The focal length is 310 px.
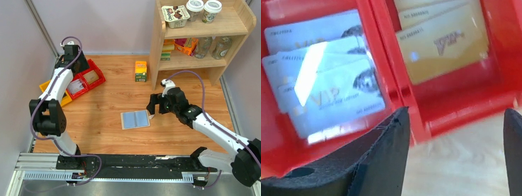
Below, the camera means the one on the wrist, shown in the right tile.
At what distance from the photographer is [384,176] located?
3.99 inches

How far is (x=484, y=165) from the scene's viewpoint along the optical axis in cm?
32.8

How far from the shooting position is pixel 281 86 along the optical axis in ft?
1.011

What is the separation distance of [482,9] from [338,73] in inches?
6.25

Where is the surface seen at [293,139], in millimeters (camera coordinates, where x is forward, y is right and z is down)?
(316, -89, 38)

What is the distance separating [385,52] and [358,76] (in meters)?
0.076

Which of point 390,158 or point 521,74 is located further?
point 521,74

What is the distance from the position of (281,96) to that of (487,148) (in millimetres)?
213

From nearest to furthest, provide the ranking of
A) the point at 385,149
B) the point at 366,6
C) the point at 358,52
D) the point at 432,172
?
1. the point at 385,149
2. the point at 366,6
3. the point at 358,52
4. the point at 432,172

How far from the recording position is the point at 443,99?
0.315 m

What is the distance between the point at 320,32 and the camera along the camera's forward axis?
30.7cm

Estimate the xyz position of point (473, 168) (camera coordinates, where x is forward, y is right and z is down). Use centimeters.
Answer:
(32.8, 8.9, 7.8)

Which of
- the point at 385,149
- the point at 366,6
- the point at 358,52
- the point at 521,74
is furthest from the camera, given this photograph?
the point at 358,52

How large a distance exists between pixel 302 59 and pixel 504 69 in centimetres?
19.7

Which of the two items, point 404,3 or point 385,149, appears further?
point 404,3

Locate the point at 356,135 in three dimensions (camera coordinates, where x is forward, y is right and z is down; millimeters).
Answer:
(299, -31, 34)

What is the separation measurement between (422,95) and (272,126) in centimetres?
13.6

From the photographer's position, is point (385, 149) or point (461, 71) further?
point (461, 71)

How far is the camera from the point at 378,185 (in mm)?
94

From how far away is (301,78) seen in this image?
0.308 meters

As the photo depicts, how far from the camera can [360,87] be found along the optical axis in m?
0.311

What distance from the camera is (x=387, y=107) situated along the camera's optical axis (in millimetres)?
316
